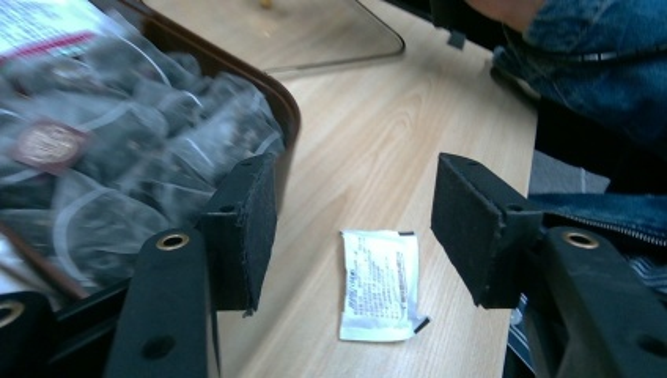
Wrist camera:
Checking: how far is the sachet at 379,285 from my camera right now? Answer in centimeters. Roughly 19 cm.
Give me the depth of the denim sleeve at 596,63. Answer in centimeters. Roughly 30 cm.
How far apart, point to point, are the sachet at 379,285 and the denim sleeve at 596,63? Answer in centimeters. Roughly 29 cm.
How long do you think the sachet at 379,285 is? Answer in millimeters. Roughly 66 mm.
